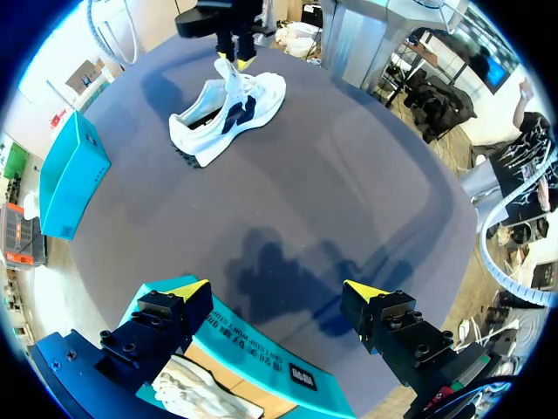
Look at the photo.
Question: Estimate how far from the lens the spot at pixel 305,72 is. In centimeters, please. Return JSON.
Answer: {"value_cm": 42.4}

Question: Report the depth value at the spot at pixel 222,198. In centimeters, please. Return JSON.
Answer: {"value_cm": 33.7}

Question: I want to know how far the white shoe at 229,113 is from the camera. In centimeters, please. Return JSON.
Answer: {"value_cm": 29.0}

